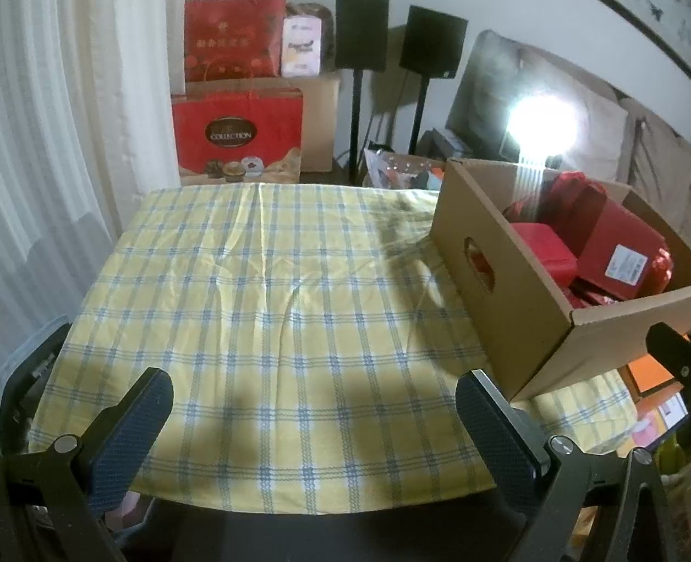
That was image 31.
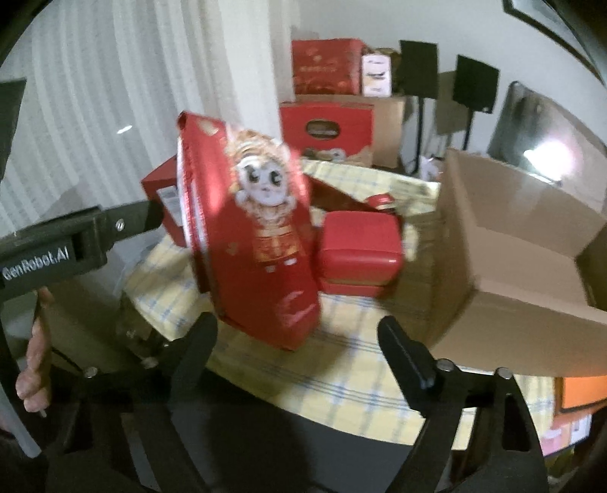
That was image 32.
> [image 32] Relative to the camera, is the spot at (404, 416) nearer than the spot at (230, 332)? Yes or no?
yes
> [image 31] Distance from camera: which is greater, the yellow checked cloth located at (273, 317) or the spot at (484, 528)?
the yellow checked cloth located at (273, 317)
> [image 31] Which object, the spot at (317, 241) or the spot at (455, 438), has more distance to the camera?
the spot at (317, 241)
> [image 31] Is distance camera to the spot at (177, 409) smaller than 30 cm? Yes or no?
yes
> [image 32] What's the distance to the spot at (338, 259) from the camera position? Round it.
21 cm
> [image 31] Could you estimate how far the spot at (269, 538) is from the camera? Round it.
17 cm
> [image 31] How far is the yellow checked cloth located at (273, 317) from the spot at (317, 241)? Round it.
12 cm
